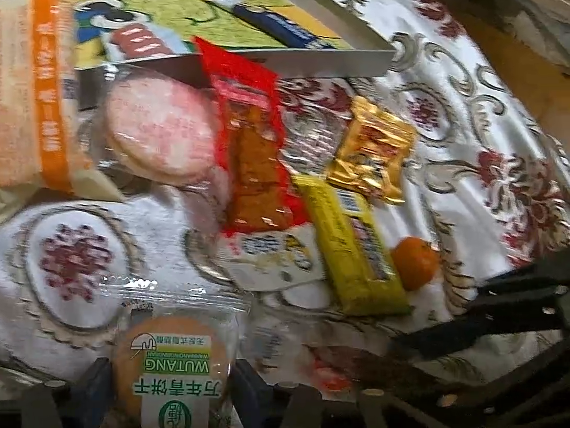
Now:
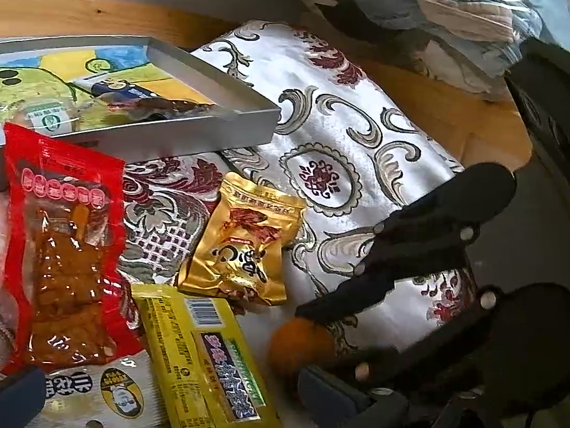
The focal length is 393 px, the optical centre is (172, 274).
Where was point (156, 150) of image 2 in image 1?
[301, 71]
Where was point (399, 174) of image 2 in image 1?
[487, 123]
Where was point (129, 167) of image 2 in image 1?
[281, 82]
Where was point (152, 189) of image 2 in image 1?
[304, 103]
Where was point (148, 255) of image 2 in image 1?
[304, 155]
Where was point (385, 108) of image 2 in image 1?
[479, 64]
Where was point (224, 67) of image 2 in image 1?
[342, 3]
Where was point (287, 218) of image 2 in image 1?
[402, 139]
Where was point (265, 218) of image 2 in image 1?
[385, 137]
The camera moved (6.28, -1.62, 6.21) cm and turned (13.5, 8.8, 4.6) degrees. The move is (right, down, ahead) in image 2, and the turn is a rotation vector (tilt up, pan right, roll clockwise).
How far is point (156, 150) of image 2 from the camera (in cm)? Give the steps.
Same point in image 1: (301, 71)
Lens distortion: too large to triangulate
Depth ≈ 27.0 cm
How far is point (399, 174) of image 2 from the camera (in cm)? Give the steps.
Same point in image 1: (487, 123)
Lens distortion: too large to triangulate
Depth ≈ 28.4 cm
